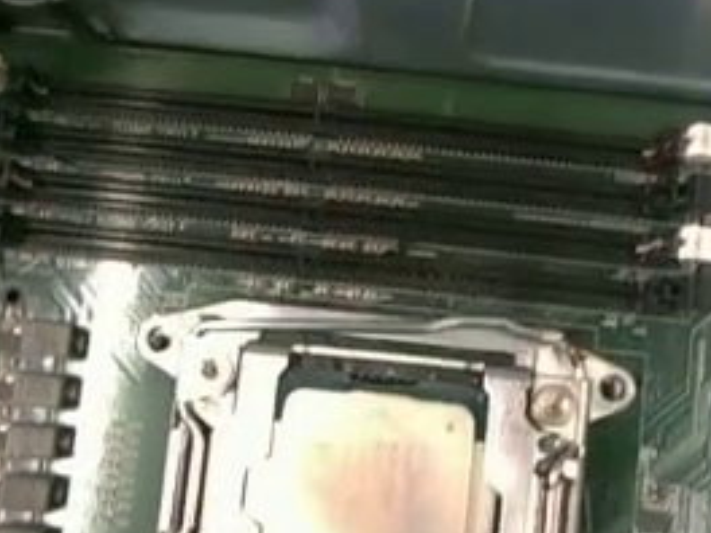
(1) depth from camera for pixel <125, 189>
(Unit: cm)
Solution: ~22.6 cm.
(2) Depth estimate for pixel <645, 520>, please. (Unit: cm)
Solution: ~21.6 cm.
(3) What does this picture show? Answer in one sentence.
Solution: It shows a close-up of a green computer motherboard with a processor in a metal socket frame below a row of long, dark memory slots.
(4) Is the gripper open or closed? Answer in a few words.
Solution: No gripper is visible.
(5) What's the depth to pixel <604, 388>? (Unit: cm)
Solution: ~22.1 cm.
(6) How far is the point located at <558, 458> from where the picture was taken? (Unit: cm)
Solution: ~21.2 cm.
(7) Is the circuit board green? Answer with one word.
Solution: Yes
